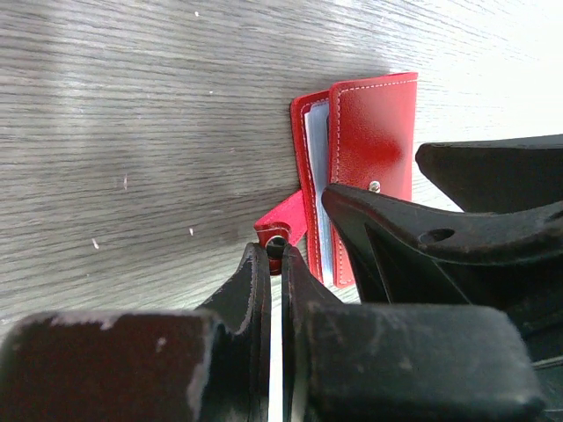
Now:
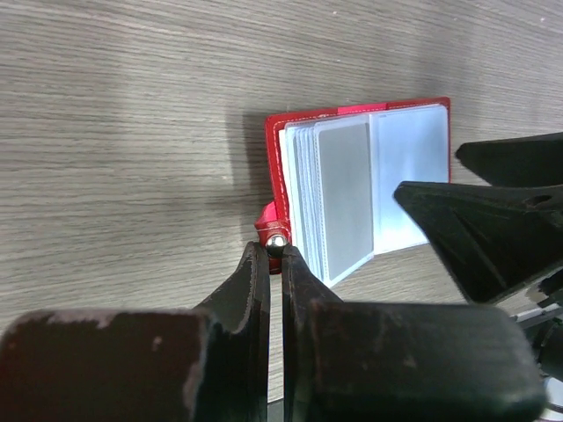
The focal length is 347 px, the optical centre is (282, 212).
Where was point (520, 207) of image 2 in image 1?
moved
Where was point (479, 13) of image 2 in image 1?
[411, 11]
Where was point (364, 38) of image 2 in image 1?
[252, 53]
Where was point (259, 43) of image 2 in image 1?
[42, 77]
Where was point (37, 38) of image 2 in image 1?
out of view
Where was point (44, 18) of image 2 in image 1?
out of view
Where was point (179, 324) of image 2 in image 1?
on the gripper
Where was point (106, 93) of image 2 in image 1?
out of view
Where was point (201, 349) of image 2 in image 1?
on the gripper
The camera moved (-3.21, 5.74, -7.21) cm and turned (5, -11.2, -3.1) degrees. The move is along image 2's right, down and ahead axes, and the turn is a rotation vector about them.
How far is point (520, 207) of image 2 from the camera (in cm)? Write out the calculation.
Same point in image 1: it moved, so can't triangulate
Depth by eye ≈ 14.6 cm
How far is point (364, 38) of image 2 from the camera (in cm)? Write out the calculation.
Same point in image 1: (252, 53)
Lens distortion: small
With the camera's turn undone = (252, 53) rotated by (-5, 11.2, 3.1) degrees = (328, 88)
Disparity in y = 88 - 38 = 50 px
Pixels from centre = 88 - 212 = -124 px
Depth = (focal length · move down - pixels from centre · move ahead) / disparity = (347 · 5.74 - (-124) · (-7.21)) / 50 = (1991.78 - 894.04) / 50 = 1097.74 / 50 = 22.0 cm
